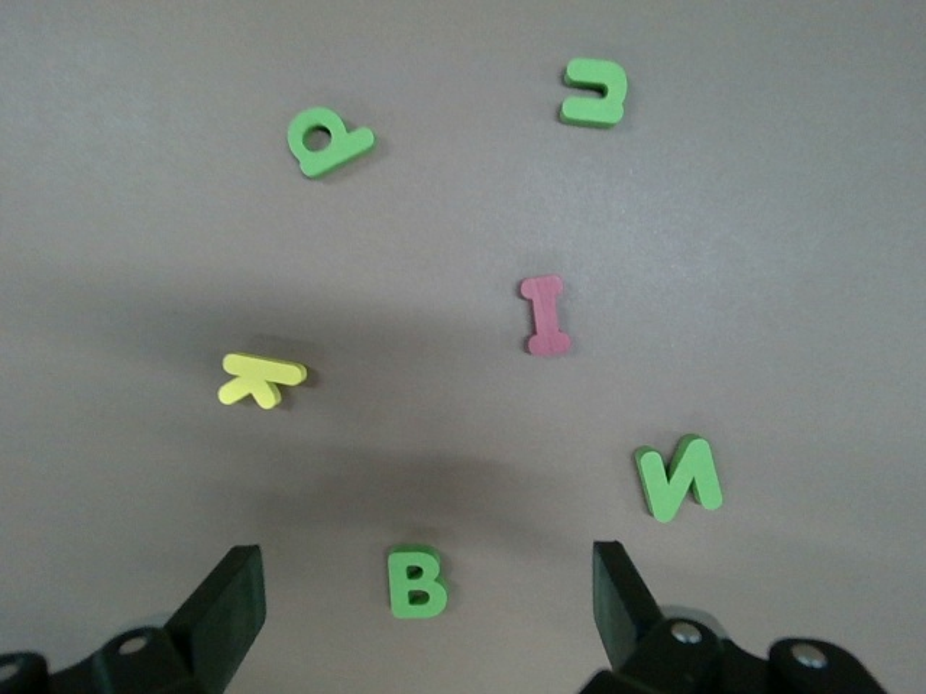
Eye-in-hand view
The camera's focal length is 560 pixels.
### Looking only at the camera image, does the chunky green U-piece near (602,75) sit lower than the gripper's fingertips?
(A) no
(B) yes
(A) no

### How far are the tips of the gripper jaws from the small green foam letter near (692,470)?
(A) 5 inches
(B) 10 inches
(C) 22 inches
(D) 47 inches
(A) 5 inches

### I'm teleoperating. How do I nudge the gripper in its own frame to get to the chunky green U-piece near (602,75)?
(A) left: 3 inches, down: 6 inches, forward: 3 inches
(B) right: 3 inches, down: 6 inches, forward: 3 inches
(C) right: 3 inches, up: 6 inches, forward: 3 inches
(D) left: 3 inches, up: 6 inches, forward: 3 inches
(C) right: 3 inches, up: 6 inches, forward: 3 inches

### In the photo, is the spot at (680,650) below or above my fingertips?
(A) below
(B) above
(A) below

